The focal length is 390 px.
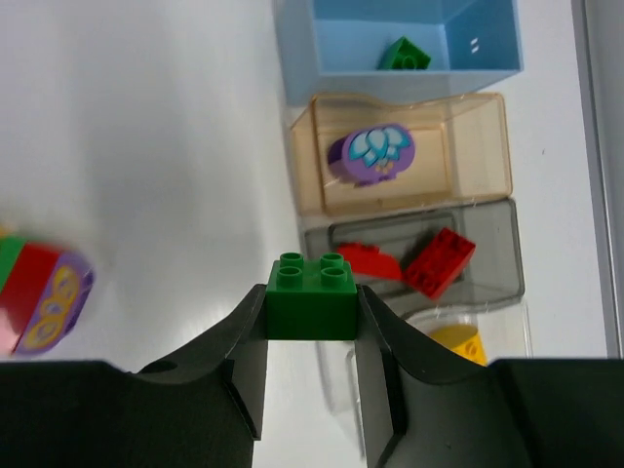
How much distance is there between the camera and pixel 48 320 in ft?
0.726

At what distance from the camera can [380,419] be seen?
0.290 feet

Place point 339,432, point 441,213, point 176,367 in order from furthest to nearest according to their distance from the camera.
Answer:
point 441,213 → point 339,432 → point 176,367

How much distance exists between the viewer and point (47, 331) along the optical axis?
0.726ft

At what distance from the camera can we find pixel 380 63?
0.324 m

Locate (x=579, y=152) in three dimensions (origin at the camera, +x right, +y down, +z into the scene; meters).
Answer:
(0.283, -0.094, 0.412)

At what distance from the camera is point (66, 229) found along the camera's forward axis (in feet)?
0.824

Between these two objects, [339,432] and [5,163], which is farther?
[339,432]

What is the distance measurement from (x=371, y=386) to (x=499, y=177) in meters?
0.258

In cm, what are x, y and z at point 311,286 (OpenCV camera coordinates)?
(-0.3, 1.6, 13.4)

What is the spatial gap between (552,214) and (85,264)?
427mm

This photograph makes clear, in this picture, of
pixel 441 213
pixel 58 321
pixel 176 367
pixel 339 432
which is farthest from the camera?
pixel 441 213

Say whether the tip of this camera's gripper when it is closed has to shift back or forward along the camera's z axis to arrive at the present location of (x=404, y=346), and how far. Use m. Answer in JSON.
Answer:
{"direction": "back", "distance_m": 0.062}

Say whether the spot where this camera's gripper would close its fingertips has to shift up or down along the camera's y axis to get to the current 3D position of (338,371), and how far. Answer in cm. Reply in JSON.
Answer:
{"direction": "down", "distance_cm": 8.9}

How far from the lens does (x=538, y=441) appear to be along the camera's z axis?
0.033 meters

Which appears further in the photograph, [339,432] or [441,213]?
[441,213]

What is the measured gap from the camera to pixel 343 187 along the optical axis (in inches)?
12.48

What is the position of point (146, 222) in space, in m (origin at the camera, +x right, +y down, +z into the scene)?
(-0.121, -0.011, 0.268)

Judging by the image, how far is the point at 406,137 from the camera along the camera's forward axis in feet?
0.979

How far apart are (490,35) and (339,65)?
0.404 feet

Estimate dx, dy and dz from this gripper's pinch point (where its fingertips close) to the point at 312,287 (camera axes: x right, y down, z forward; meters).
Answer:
(0.000, -0.005, -0.015)

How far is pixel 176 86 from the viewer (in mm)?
273

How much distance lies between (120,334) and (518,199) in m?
0.374

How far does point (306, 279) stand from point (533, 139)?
1.168 ft

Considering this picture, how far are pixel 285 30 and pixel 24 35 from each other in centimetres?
16.9

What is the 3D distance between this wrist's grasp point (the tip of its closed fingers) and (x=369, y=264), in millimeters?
146

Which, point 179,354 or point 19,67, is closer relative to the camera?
point 179,354
